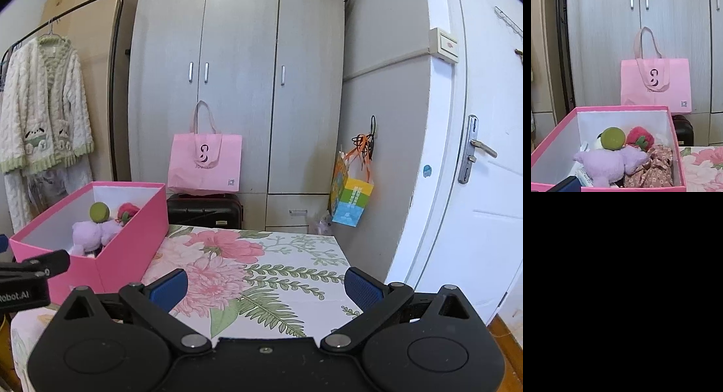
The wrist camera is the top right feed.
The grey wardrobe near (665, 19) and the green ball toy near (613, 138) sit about 32.9 in from each other.
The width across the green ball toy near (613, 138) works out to 1.6 in.
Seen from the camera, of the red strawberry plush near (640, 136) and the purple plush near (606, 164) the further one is the red strawberry plush.
